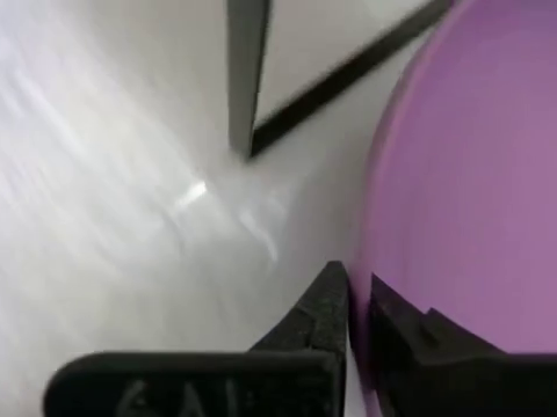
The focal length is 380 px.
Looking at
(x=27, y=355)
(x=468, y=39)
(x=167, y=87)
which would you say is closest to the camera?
(x=468, y=39)

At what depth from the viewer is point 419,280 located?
4.72 inches

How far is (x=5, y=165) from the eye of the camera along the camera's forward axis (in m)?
0.15

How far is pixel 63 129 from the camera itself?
15.2 cm

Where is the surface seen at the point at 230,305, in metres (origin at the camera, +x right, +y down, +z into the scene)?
(-0.018, 0.037, 0.145)

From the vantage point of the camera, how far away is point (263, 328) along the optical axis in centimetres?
14.5

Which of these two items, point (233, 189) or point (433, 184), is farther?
point (233, 189)

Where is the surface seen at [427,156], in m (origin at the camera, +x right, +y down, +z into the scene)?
(0.049, -0.017, 0.118)

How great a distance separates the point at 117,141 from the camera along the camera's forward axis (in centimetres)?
15.3

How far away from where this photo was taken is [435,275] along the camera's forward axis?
0.12 metres

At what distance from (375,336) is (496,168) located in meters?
0.09

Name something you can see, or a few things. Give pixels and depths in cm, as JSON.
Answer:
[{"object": "purple plate", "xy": [518, 174], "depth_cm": 13.3}]

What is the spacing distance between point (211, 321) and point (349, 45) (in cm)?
13.5

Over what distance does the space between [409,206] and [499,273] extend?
51 millimetres

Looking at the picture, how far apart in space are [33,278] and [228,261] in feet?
0.23

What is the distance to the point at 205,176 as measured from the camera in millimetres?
154

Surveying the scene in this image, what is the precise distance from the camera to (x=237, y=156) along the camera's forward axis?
15.7 centimetres

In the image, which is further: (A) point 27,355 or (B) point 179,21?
(B) point 179,21
